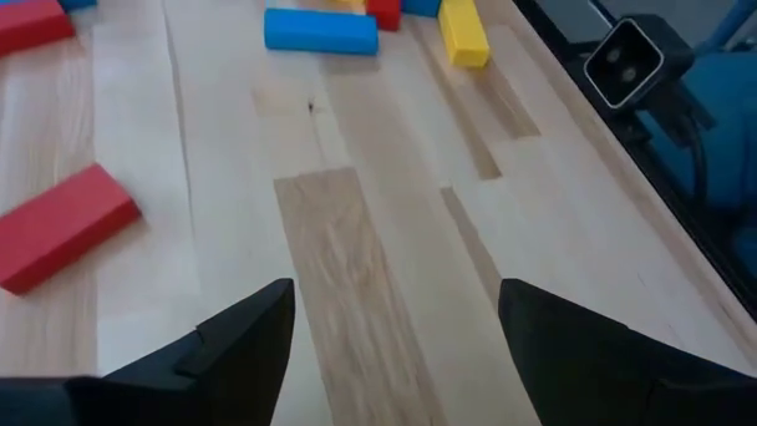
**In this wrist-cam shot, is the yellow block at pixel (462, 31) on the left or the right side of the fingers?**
right

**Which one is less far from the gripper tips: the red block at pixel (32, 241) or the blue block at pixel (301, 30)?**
The closer one is the red block.

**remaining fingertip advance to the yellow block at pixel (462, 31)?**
The yellow block at pixel (462, 31): 21.6 cm.

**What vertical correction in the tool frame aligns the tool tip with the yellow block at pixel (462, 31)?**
It's 8.9 cm up in the gripper's frame.

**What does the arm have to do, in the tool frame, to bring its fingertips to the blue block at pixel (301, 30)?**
Shift 5.0 cm left, 8.7 cm up and 19.2 cm forward.

